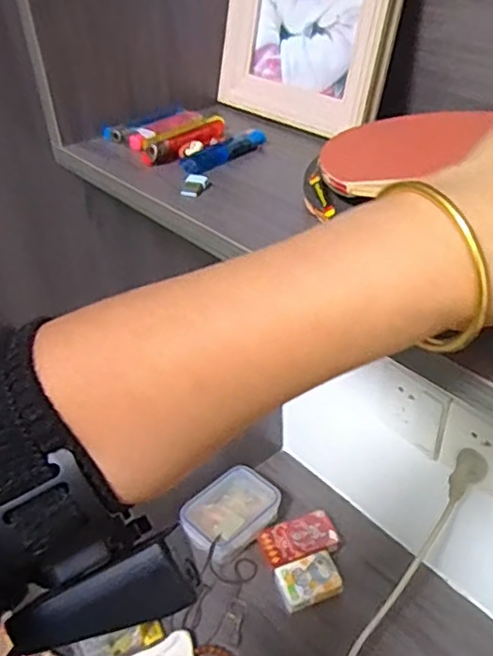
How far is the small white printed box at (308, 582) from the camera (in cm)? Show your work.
Opposite edges: (279, 593), (338, 569)
Actual span ≈ 8.1 cm
Span in the image = √((338 − 279)² + (593 − 569)²) = 64 px
Focal length ≈ 610 px
Depth = focal length × actual span / span in the image = 610 × 8.1 / 64 = 77.2 cm
